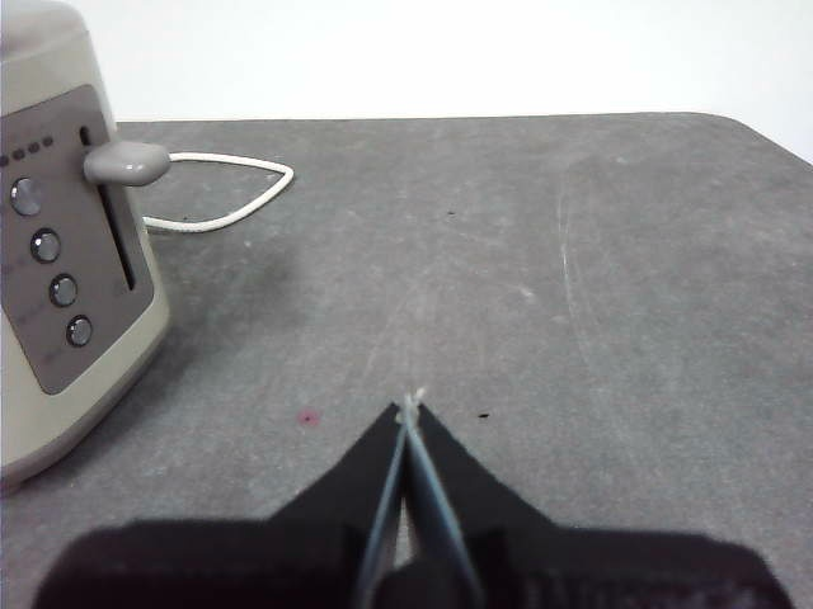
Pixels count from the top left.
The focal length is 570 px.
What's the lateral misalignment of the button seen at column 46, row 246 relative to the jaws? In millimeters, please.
Laterally, the button seen at column 46, row 246 lies away from the gripper tips by 147 mm left.
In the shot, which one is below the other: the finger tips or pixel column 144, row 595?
Pixel column 144, row 595 appears below the finger tips in the shot.
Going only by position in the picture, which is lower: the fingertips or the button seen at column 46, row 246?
The fingertips are lower in the picture.
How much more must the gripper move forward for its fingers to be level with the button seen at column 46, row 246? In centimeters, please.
For the fingertips to be even with the button seen at column 46, row 246, the arm must advance 10.7 cm.
